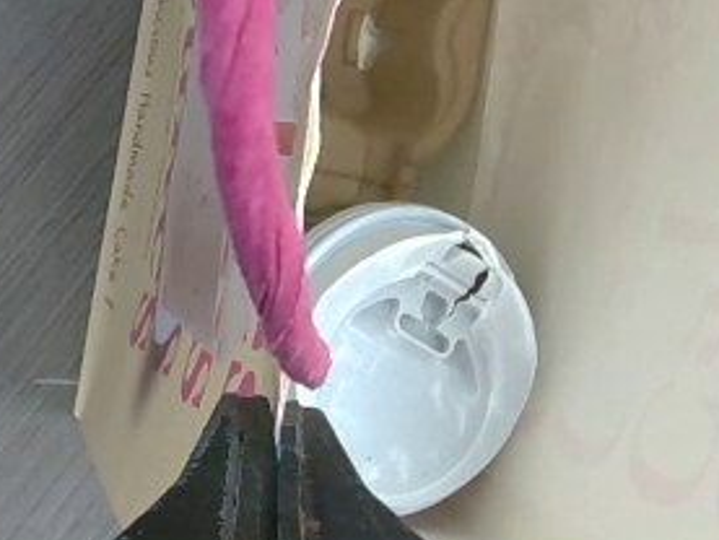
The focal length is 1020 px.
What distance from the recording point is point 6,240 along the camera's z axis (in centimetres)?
35.6

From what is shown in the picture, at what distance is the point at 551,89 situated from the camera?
1.061 ft

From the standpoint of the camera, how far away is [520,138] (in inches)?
13.28

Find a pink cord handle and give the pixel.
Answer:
(245, 55)

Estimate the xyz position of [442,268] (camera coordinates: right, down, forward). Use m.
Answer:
(0.023, 0.000, 0.288)

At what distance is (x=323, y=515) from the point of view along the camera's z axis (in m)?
0.097

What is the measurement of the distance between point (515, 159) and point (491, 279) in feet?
0.206

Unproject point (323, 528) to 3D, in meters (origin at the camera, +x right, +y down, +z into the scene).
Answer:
(-0.003, 0.024, 0.094)

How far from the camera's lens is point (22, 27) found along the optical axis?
35.1 centimetres

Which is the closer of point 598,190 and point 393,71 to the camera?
point 598,190

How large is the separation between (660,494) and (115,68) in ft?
0.770

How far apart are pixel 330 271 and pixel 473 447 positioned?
71 mm

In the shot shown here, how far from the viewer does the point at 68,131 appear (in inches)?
14.18

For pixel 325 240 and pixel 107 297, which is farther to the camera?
pixel 107 297

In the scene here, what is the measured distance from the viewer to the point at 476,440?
11.65 inches

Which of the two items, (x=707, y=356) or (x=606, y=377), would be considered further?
(x=606, y=377)

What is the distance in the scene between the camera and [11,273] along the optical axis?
1.174 ft

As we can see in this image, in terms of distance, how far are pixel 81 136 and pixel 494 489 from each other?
0.188 meters
